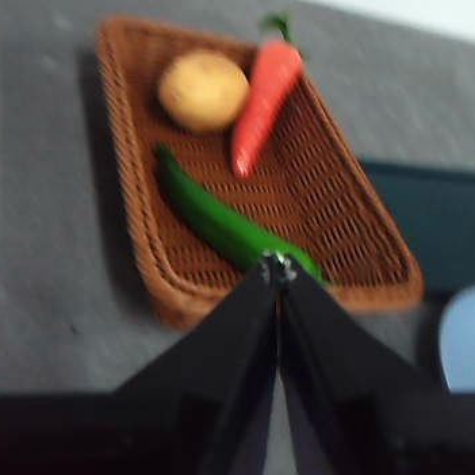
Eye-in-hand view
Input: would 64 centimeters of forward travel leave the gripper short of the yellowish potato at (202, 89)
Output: no
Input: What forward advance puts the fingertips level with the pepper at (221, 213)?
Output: 25.7 centimeters
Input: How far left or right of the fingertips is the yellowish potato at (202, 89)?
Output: left: 5.8 centimeters
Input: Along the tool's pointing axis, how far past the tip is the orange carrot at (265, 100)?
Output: 38.4 centimeters
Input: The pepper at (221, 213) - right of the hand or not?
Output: no
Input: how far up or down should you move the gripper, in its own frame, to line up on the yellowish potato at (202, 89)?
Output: down: 4.9 centimeters
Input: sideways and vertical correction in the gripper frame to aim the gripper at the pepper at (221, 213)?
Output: left: 3.8 centimeters / down: 11.2 centimeters
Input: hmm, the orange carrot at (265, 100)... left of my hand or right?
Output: left
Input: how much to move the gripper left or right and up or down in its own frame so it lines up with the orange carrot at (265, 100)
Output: left: 1.0 centimeters / down: 6.9 centimeters
